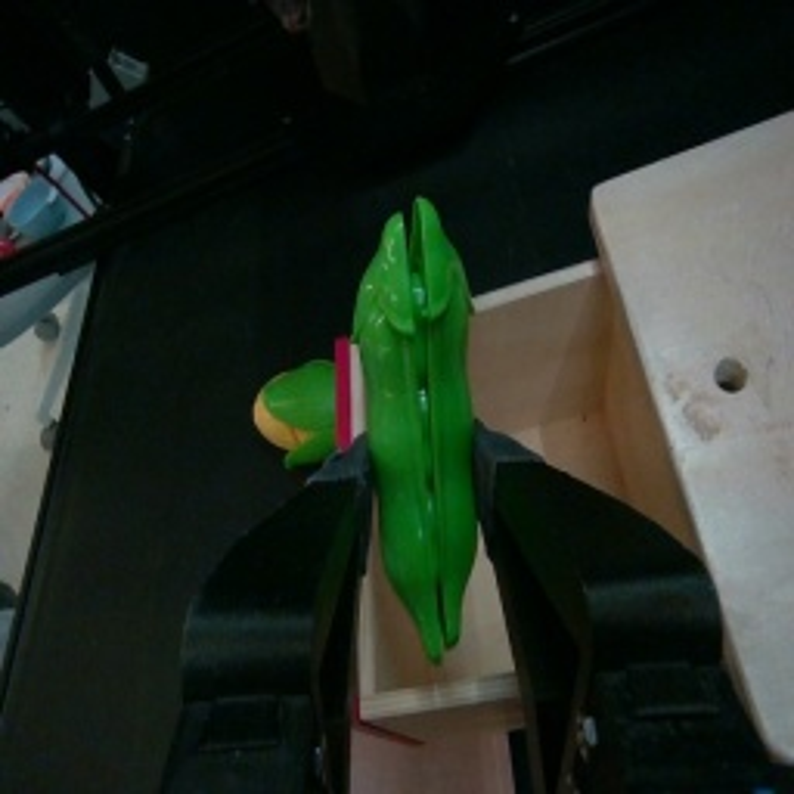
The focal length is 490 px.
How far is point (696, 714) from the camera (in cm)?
6.7
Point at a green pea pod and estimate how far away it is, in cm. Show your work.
Pixel: (426, 510)
Opposite edges: (370, 431), (469, 428)
Apparent size = sqrt((469 - 370)**2 + (431 - 428)**2) = 99 px
Real size ~ 2.6 cm
Depth = focal length * real size / apparent size = 490 * 2.6 / 99 = 12.9 cm
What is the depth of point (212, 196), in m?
0.458
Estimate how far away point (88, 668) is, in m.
0.299
